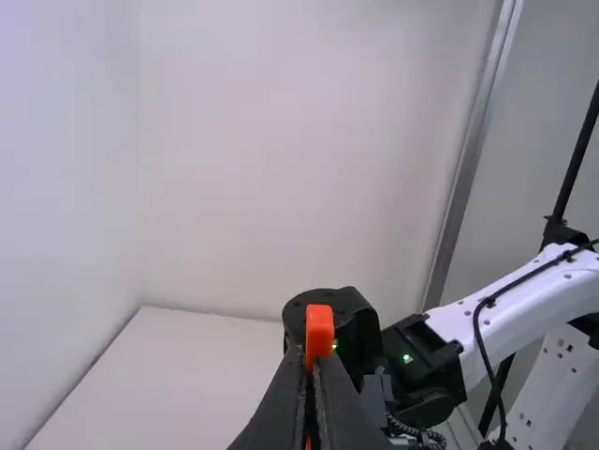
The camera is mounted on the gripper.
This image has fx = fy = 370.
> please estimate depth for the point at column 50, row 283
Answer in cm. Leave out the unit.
62.2
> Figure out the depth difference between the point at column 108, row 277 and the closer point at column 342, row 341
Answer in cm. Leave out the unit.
55.1
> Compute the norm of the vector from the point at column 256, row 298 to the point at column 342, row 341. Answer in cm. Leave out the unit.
77.1
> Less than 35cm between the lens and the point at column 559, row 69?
no
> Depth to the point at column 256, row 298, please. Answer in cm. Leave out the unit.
101.3
